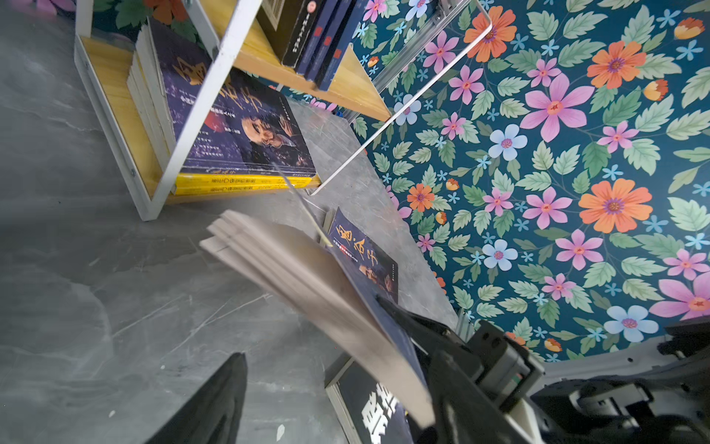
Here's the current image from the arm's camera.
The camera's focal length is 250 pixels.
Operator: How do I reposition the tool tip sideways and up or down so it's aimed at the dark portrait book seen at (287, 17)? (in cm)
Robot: left: 3.4 centimetres; up: 13.0 centimetres
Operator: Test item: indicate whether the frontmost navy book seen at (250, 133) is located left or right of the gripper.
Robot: left
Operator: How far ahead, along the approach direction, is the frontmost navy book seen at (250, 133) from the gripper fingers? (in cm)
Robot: 28.5 centimetres
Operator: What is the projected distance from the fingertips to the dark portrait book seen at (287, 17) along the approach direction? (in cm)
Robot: 14.9 centimetres
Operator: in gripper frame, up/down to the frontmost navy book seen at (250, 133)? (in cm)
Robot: up: 4.2 centimetres
